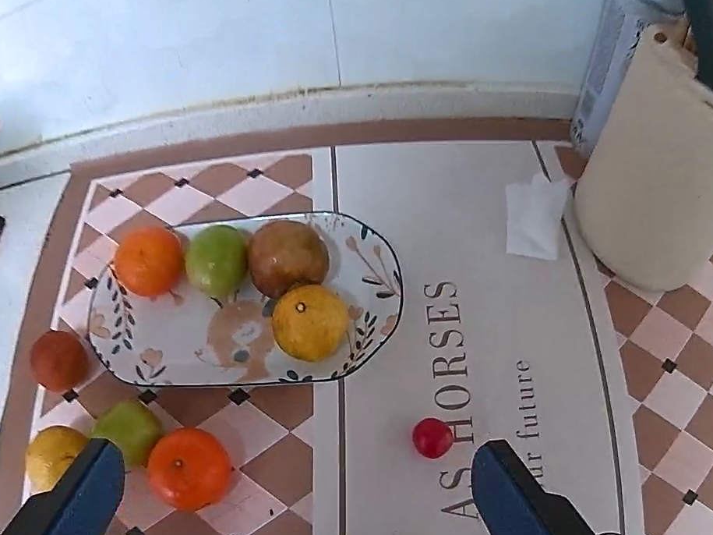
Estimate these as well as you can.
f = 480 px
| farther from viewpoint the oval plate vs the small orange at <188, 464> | The oval plate |
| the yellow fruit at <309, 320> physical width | 2.1 in |
